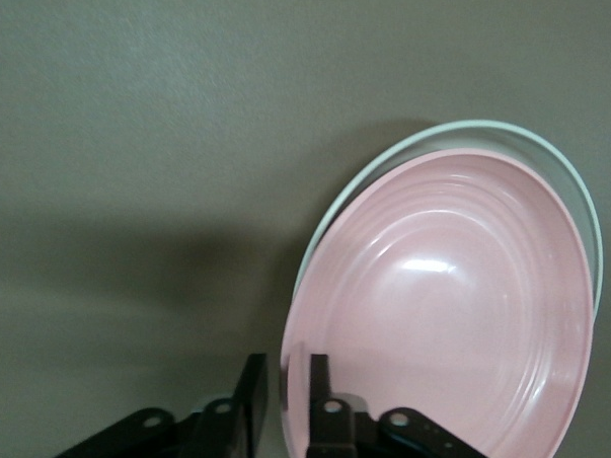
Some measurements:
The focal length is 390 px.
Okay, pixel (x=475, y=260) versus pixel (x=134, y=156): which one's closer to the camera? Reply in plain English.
The closer one is pixel (x=134, y=156).

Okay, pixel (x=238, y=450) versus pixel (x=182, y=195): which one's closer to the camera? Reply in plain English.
The closer one is pixel (x=238, y=450).

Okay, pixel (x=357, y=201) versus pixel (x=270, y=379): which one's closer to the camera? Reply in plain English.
The closer one is pixel (x=357, y=201).

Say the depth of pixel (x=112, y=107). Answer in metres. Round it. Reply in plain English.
It's 0.16m away.

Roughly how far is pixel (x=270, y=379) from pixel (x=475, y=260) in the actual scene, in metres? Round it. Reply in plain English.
0.12m

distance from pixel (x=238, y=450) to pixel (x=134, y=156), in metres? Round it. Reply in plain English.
Roughly 0.12m.

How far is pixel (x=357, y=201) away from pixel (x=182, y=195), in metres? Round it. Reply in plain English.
It's about 0.08m.

